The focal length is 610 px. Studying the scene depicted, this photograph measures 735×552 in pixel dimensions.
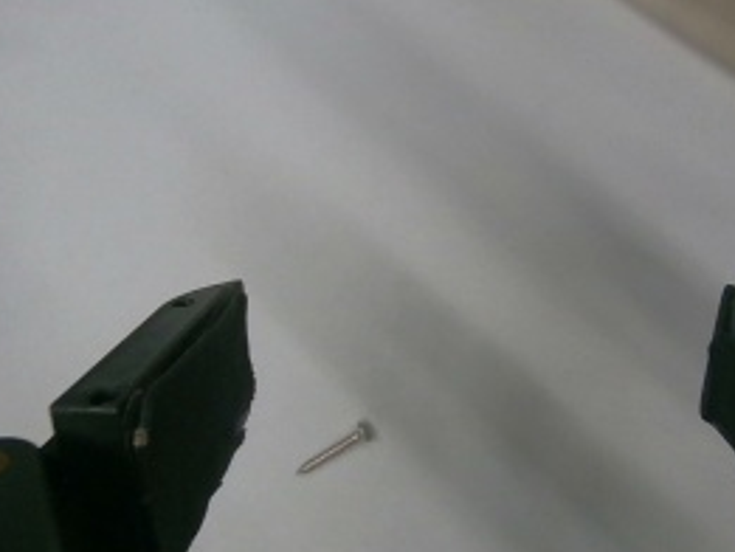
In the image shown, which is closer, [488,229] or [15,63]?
[488,229]

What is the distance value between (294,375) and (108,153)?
10.8 cm

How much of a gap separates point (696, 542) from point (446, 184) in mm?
133

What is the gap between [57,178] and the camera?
22.8cm

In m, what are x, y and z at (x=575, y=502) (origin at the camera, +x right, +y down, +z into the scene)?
(0.061, 0.066, 0.173)

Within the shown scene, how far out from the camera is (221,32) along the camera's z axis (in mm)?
236

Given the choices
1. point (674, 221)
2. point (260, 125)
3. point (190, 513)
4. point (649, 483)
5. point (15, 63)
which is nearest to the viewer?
point (190, 513)

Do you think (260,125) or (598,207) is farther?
(260,125)

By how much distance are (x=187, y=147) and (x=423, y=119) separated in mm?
85

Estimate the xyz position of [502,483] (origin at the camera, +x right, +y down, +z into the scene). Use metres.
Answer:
(0.040, 0.061, 0.178)

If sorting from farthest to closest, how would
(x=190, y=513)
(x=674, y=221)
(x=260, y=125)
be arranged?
(x=260, y=125) > (x=674, y=221) > (x=190, y=513)

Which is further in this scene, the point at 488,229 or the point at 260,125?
the point at 260,125

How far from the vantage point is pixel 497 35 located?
0.220m

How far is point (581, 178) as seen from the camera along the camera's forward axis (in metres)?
0.200

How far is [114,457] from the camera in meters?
0.065

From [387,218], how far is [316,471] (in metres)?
0.084

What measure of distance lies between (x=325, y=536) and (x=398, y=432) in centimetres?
3.7

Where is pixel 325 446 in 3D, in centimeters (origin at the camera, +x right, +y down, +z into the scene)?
(-1.3, 5.2, 18.8)

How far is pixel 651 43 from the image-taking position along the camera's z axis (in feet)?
0.691

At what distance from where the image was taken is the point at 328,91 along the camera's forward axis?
223mm

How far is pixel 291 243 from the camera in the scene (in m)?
0.208

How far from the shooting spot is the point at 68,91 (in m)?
0.238

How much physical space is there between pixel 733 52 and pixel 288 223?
166 millimetres
